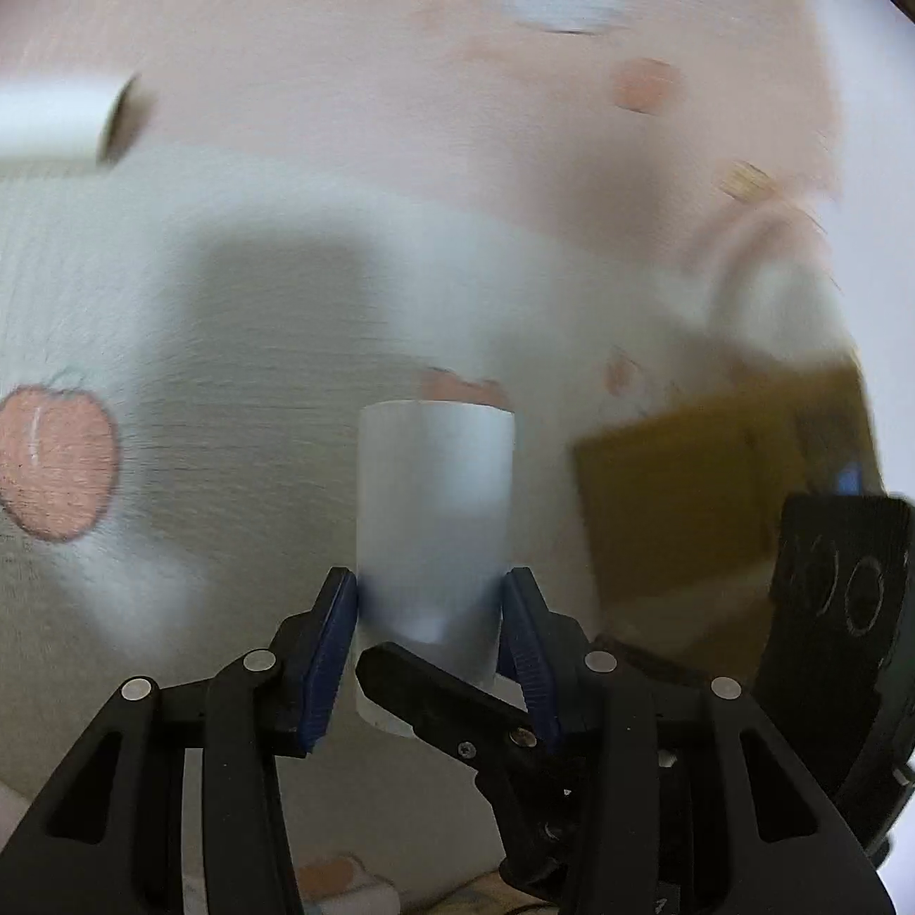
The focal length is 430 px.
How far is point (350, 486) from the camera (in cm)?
19.4
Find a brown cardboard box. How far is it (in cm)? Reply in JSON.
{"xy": [685, 493], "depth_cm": 21.5}
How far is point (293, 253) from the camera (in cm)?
19.0
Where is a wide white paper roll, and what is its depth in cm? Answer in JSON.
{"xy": [435, 462], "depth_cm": 10.7}
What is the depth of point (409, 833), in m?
0.171
